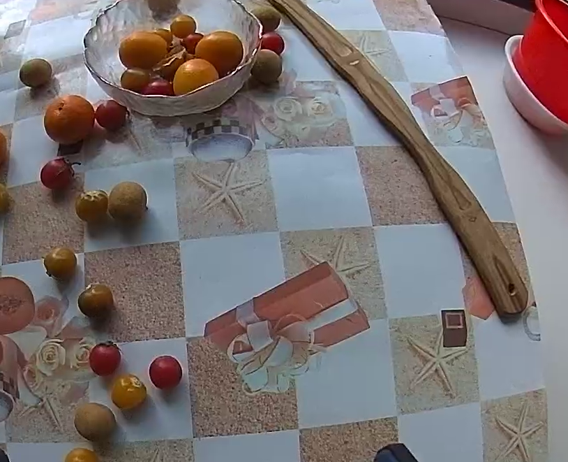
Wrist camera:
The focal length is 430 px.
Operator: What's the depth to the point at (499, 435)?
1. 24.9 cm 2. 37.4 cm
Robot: 1
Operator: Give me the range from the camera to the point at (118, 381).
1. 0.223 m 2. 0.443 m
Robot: 1
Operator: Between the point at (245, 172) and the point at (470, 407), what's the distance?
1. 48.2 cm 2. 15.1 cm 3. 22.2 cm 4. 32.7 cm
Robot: 3
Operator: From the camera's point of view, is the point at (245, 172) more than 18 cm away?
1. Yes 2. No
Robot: 1
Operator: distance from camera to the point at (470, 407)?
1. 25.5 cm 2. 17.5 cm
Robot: 1
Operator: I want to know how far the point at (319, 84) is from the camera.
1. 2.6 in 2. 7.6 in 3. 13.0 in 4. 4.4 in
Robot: 3
